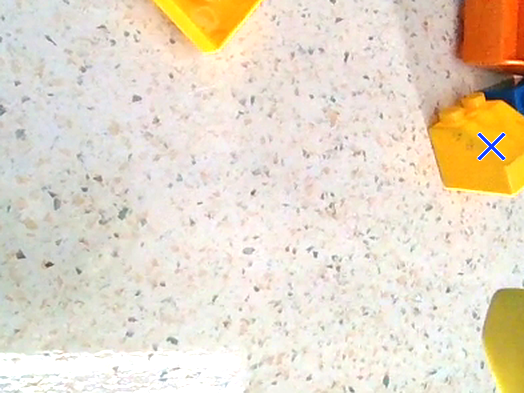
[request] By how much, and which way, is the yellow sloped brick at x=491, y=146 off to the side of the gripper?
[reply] 0.104m to the right
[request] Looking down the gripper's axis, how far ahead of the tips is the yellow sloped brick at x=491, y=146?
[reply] about 0.111m
